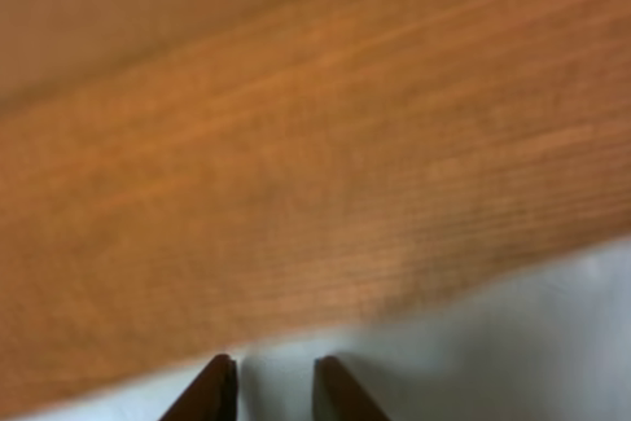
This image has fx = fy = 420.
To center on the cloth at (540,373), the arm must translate right.
